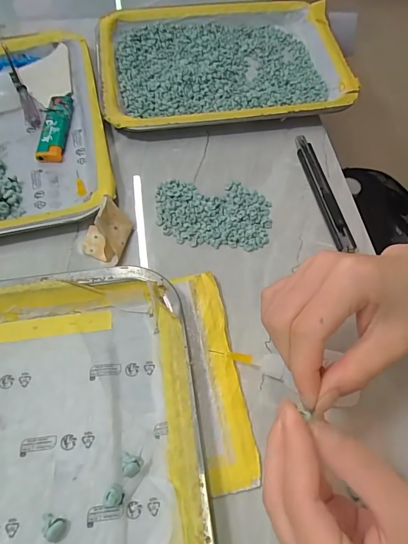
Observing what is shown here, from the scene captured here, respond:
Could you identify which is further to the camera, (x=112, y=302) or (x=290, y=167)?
(x=290, y=167)

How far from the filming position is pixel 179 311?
0.277 m

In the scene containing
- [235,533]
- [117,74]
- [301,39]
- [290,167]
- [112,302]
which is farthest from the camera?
[301,39]

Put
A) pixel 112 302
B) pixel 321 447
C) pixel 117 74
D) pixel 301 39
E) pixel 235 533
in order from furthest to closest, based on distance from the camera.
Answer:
pixel 301 39
pixel 117 74
pixel 112 302
pixel 235 533
pixel 321 447

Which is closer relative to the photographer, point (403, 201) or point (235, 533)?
point (235, 533)

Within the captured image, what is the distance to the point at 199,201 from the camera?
0.344 meters

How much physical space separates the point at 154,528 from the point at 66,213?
24.3cm

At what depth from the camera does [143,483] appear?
0.798 ft

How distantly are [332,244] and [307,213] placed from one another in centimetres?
3.7

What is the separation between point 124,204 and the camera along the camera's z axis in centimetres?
34.8

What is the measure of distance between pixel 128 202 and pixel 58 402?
17.8 centimetres

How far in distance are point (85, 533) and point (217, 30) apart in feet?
1.717

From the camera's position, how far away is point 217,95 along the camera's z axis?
40.8 cm

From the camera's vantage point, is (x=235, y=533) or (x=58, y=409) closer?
(x=235, y=533)

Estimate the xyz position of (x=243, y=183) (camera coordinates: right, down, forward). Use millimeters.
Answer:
(37, -84, 362)

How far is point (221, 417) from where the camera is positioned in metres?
0.263

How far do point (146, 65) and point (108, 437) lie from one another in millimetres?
396

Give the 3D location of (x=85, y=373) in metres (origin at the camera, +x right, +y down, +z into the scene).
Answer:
(-0.083, 0.072, 0.270)

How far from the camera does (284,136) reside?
399mm

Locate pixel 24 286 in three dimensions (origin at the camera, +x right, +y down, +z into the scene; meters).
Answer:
(-0.133, 0.011, 0.283)

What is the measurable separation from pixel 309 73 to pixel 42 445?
453 millimetres

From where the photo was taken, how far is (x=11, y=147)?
0.382 m

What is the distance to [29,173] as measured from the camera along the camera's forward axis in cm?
36.5
